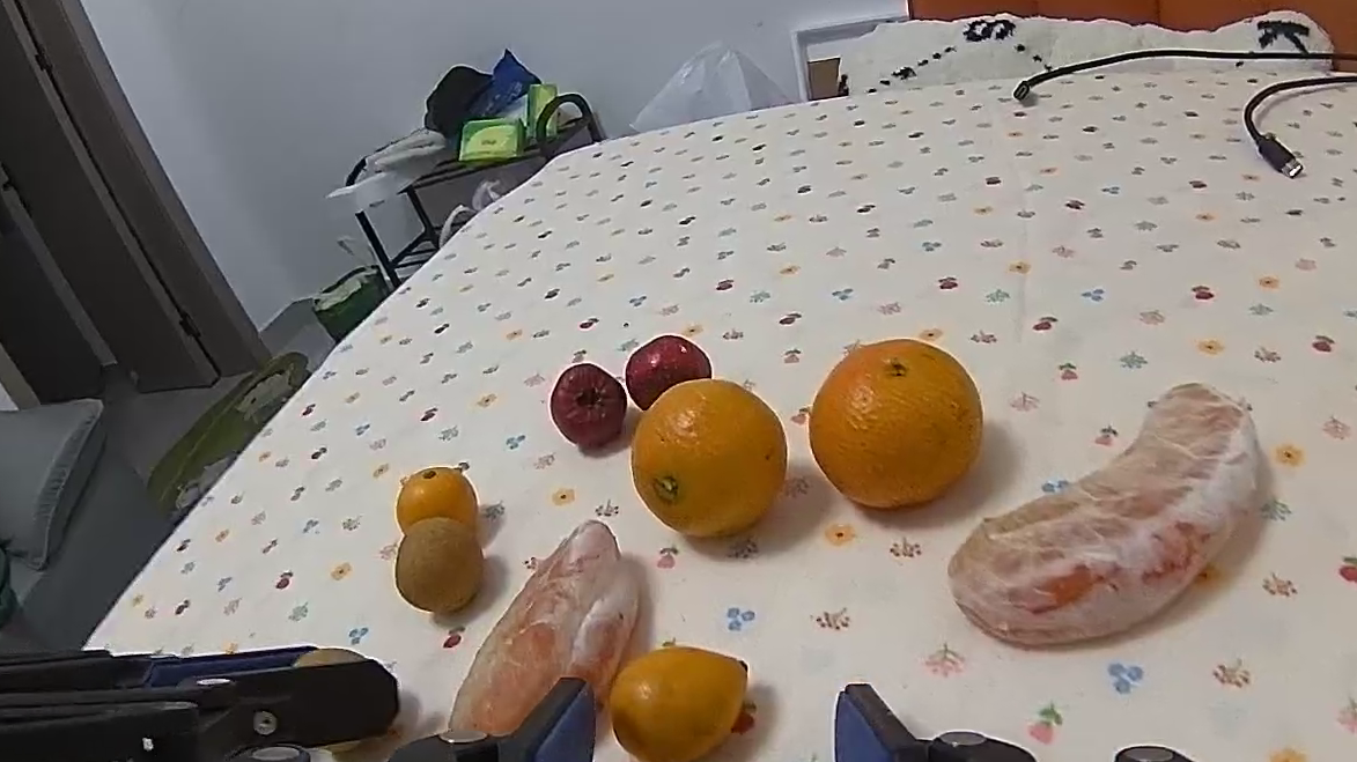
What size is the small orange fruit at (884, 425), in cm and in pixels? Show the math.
Physical size ≈ 4.2 cm
Edge pixels: (809, 436), (982, 411)
Size in pixels = √((982 - 809)² + (436 - 411)²) = 175 px
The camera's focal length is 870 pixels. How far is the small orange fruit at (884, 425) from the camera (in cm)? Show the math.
Distance = focal length × physical size / size in pixels = 870 × 4.2 / 175 = 20.9 cm
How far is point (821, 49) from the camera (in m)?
1.518
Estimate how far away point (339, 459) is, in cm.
32.2
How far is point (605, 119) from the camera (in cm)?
182.1
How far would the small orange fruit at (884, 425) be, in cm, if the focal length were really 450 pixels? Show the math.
Distance = focal length × physical size / size in pixels = 450 × 4.2 / 175 = 10.8 cm
